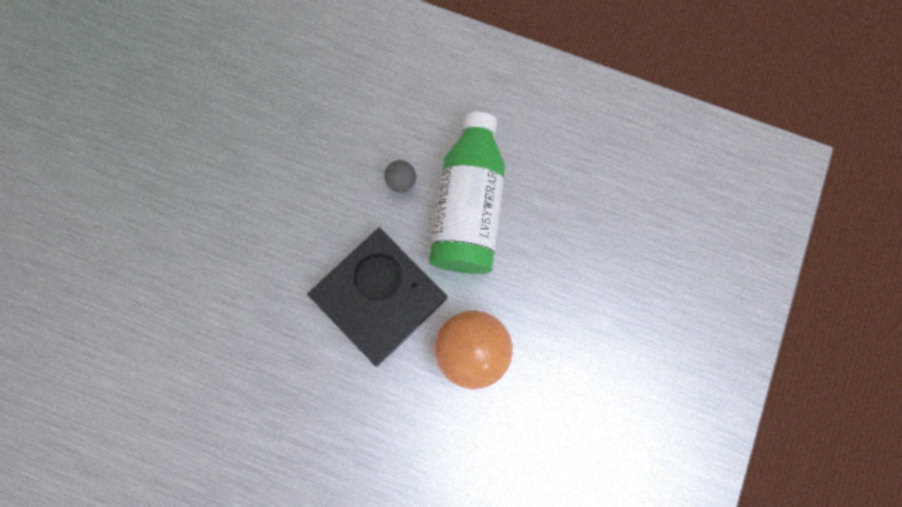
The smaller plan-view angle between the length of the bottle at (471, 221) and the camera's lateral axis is 82°.
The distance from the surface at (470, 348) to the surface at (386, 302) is 9.2 centimetres.
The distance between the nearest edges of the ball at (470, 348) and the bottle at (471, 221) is 3.6 centimetres.
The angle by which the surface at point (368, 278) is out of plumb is 90°.
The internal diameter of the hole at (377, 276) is 4.2 centimetres.
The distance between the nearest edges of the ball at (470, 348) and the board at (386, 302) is 1.7 centimetres.
